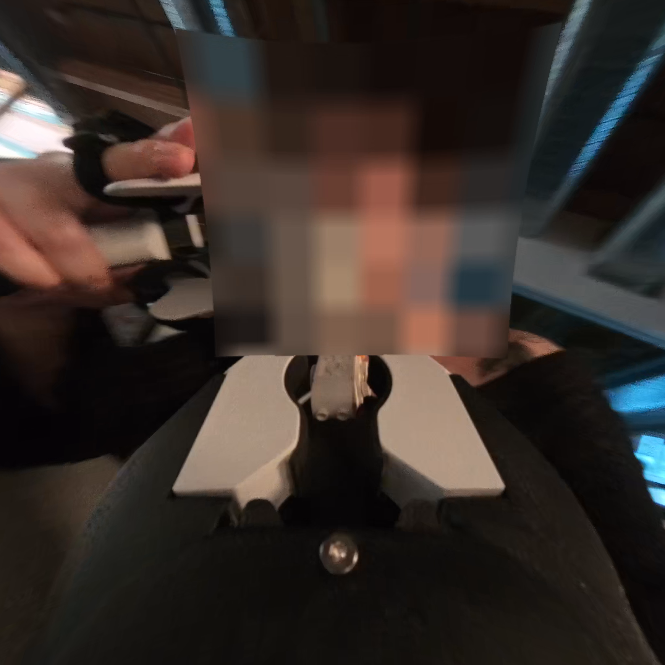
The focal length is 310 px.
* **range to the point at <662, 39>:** 1.225 m
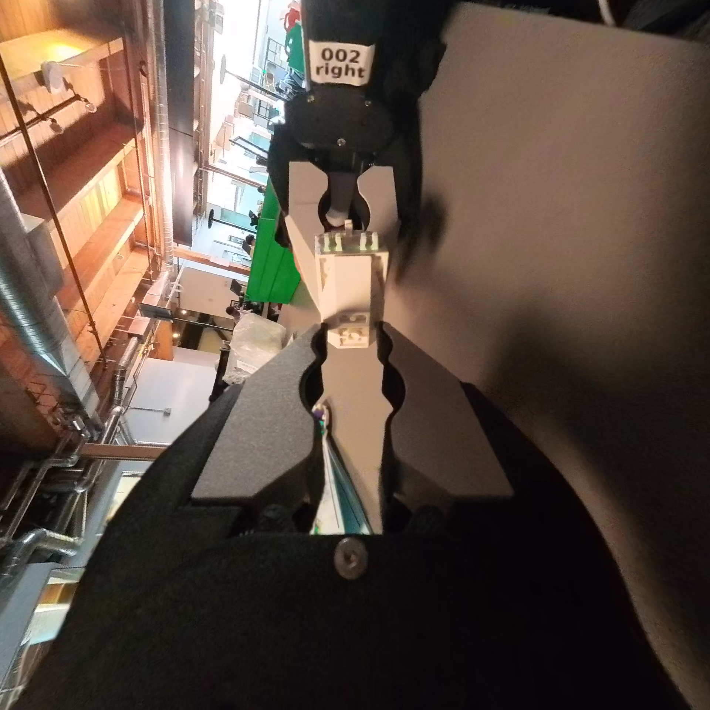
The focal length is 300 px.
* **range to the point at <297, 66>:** 3.116 m
